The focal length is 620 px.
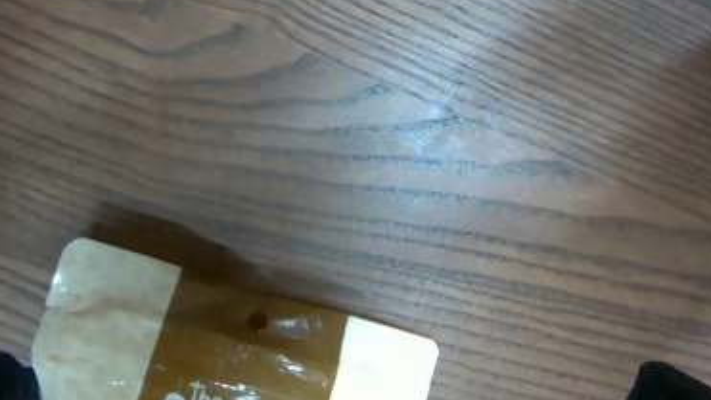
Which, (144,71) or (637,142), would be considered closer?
(144,71)

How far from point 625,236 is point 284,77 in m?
0.16

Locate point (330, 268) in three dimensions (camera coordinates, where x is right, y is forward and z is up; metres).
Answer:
(-0.011, 0.260, -0.028)

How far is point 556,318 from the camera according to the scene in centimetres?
27.4

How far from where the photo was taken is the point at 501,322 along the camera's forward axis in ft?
0.89

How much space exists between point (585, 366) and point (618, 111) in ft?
0.36

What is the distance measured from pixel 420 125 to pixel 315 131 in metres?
0.04

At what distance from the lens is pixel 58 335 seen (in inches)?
8.78

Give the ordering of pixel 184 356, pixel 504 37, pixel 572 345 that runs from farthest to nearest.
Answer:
1. pixel 572 345
2. pixel 504 37
3. pixel 184 356

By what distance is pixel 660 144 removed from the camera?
0.878 ft

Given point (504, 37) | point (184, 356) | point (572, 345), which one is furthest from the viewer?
point (572, 345)

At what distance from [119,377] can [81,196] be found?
0.07 meters

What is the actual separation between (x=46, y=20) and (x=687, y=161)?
269 millimetres

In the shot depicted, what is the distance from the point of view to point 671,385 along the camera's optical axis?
0.09 meters

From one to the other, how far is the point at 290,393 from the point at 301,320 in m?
0.03

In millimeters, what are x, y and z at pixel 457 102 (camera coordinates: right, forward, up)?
(41, 255, 40)

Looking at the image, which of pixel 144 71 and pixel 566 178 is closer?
pixel 144 71

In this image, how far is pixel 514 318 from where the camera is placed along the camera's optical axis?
0.27 metres

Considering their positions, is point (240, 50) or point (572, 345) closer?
point (240, 50)

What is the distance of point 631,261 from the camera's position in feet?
0.90

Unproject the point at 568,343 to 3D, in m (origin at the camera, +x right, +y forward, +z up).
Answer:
(0.091, 0.277, -0.062)

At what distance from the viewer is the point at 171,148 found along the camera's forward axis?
0.24m

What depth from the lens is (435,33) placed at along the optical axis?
0.25 metres
